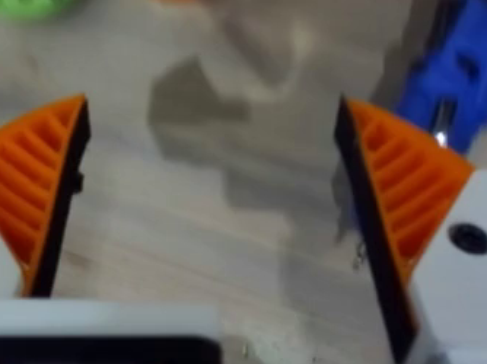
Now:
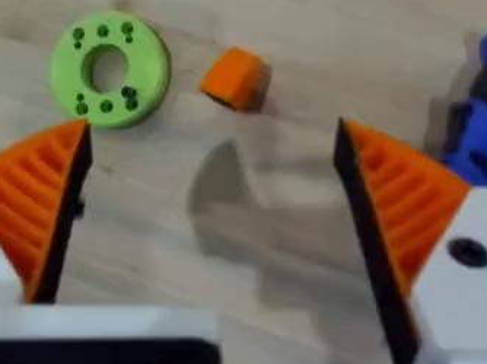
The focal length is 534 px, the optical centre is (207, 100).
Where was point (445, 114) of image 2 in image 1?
[432, 6]
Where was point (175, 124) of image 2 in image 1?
[118, 16]
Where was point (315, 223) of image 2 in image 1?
[277, 128]
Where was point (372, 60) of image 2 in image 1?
out of view
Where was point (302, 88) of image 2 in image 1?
out of view
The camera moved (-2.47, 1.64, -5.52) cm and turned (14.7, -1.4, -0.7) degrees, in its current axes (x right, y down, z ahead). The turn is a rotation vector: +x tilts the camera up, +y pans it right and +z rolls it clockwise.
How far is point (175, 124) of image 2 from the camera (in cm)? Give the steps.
In image 1: (118, 16)
Lens distortion: small
Without the rotation = (118, 16) rotated by (-14.7, 1.4, 0.7) degrees = (132, 153)
Parallax in x = 132 − 175 = -43 px
Pixels from centre = 132 − 207 = -75 px
Depth = (focal length × move right − pixels from centre × move ahead) ÷ parallax = (534 × (-2.47) − (-75) × (-5.52)) ÷ (-43) = (-1318.98 − 414) ÷ (-43) = -1732.98 ÷ (-43) = 40.3 cm
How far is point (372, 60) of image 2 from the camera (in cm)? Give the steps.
In image 1: out of view, so can't triangulate
Depth by eye ≈ 38.8 cm
